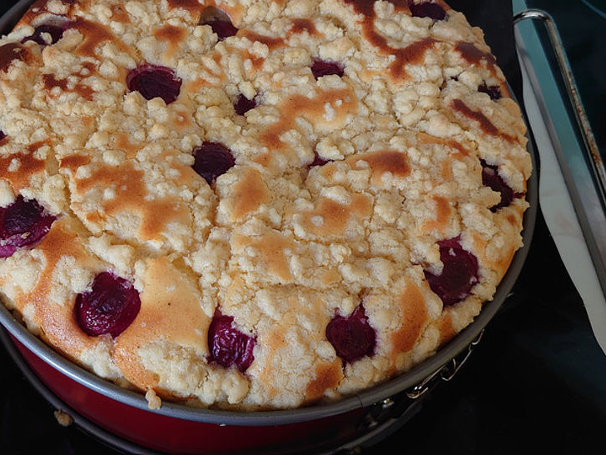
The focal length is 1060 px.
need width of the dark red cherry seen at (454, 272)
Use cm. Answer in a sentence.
I'd put it at 2.2 centimeters.

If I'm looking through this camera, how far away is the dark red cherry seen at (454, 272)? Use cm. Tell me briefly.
Looks like 43.9 centimeters.

